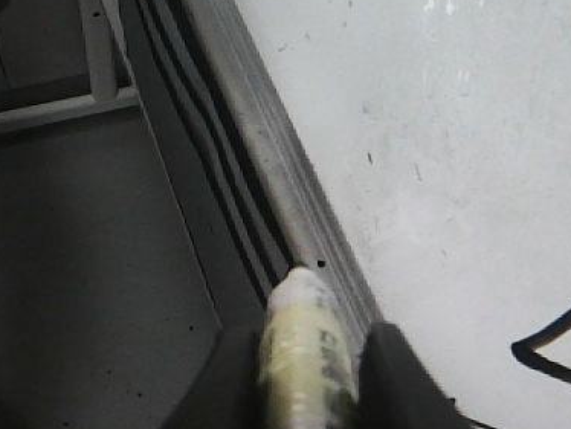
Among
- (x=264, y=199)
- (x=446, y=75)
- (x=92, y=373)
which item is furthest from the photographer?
(x=92, y=373)

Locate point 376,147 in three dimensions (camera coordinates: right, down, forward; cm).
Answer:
(3.1, -2.3, 25.2)

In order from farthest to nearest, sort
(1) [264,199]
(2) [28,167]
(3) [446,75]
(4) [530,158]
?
(2) [28,167] > (1) [264,199] > (3) [446,75] > (4) [530,158]

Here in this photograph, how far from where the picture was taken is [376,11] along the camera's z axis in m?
0.26

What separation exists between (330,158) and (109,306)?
1.01 meters

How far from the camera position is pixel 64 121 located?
133.5 cm

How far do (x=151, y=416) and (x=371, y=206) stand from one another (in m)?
0.98

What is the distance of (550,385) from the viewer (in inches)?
8.20

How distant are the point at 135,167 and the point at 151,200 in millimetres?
71

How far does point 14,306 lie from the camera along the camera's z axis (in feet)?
4.01

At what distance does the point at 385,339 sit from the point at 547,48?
147mm

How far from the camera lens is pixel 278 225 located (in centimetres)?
26.7

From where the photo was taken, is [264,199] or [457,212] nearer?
[457,212]

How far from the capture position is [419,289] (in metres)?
0.23

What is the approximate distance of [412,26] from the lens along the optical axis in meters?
0.25

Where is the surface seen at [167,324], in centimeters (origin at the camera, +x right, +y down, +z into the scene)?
(-18.7, 17.3, 120.1)

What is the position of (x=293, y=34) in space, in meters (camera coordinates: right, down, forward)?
(0.003, -0.068, 0.280)

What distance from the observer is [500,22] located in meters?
0.23

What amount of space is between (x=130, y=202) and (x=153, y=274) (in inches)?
5.32

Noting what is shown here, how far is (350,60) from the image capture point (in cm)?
26.3

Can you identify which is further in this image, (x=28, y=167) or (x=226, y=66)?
(x=28, y=167)

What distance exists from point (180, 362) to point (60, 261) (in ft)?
0.87

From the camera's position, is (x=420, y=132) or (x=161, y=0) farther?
(x=161, y=0)
